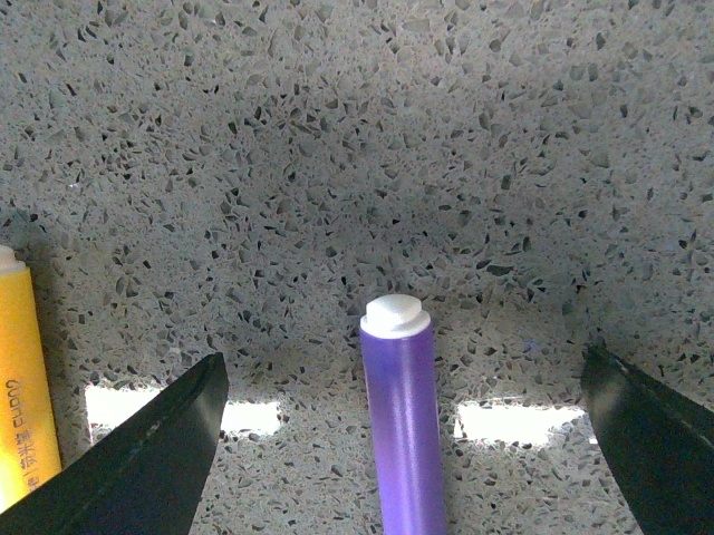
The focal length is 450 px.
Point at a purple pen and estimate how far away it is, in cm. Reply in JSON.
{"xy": [395, 328], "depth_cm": 9.2}
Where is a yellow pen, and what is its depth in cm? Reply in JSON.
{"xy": [28, 435], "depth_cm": 10.4}
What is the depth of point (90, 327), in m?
0.107
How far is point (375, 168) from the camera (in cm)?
9.6
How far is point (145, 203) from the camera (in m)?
0.100
